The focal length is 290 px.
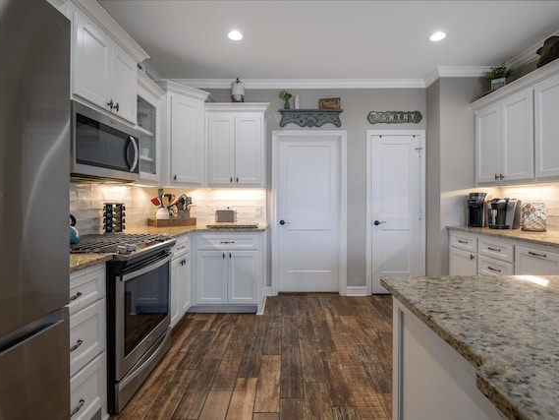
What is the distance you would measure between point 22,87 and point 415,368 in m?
1.51

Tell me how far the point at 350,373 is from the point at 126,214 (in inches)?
97.1

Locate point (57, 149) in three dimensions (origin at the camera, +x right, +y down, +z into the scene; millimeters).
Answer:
(-794, -218, 1048)

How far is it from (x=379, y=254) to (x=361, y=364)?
1.87 meters

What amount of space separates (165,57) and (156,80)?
10.3 inches

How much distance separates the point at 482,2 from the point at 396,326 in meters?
2.66

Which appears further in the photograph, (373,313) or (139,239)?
(373,313)

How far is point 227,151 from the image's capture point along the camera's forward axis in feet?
11.5

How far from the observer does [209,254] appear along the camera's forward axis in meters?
3.14

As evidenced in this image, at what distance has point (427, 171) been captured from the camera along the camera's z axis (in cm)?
372

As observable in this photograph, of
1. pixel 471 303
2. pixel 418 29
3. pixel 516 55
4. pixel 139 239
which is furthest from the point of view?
pixel 516 55

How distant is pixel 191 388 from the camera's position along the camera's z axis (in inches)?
75.9

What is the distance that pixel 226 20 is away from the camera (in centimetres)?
251

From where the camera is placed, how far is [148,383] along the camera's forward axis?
198 cm

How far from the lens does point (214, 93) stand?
12.4 feet

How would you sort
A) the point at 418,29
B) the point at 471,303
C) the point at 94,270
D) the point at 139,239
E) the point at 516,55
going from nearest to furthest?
the point at 471,303
the point at 94,270
the point at 139,239
the point at 418,29
the point at 516,55

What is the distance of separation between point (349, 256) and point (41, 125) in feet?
11.3

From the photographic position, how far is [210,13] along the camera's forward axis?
7.95 ft

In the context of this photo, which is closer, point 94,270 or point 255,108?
point 94,270

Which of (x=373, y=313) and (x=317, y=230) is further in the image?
(x=317, y=230)

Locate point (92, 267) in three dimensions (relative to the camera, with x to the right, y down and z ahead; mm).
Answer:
(-976, 299, 1530)

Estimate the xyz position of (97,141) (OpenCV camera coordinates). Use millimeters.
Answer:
(-1173, -444, 1889)

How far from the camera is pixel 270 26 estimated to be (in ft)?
8.50
